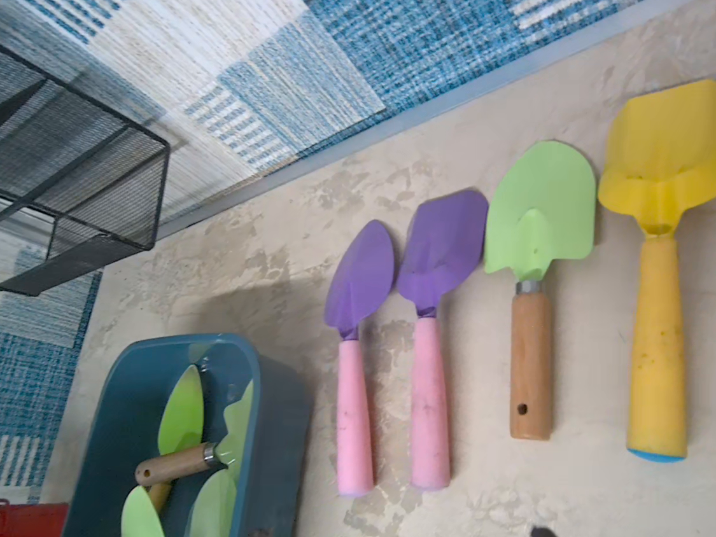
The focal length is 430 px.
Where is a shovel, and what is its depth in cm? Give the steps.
Position in the image: (543, 205)
Endpoints: (519, 438), (549, 141)
Span in pixels = √((549 − 519)² + (438 − 141)²) = 299 px
Actual span ≈ 19.1 cm
Distance = focal length × actual span ÷ span in pixels = 430 × 19.1 ÷ 299 = 27.5 cm
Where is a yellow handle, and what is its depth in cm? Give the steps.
Position in the image: (657, 359)
Endpoints: (657, 236), (657, 455)
Span in pixels = 455 − 236 = 219 px
Actual span ≈ 10.1 cm
Distance = focal length × actual span ÷ span in pixels = 430 × 10.1 ÷ 219 = 19.8 cm
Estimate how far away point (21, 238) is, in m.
0.696
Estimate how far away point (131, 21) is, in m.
0.372
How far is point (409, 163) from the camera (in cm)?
37.7
